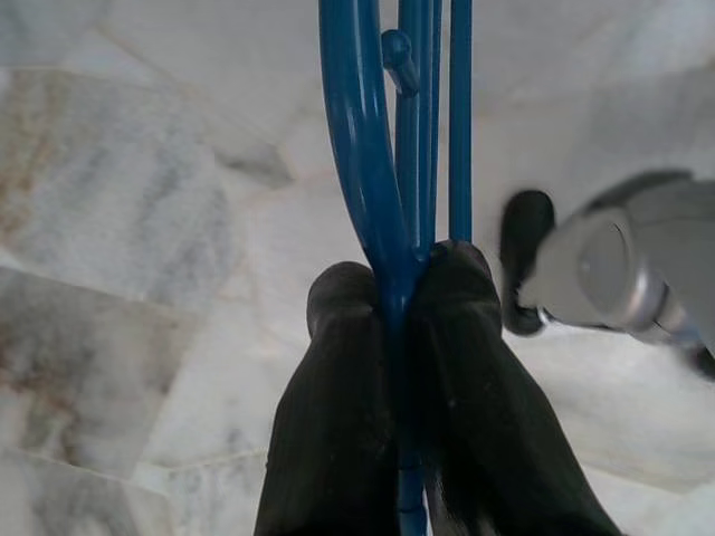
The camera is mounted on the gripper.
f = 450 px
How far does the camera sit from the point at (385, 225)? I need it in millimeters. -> 75
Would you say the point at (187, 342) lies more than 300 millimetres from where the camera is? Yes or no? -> Yes.
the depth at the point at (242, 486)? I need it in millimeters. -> 733
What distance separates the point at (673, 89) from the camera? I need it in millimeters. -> 544
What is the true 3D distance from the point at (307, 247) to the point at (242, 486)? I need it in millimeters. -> 412
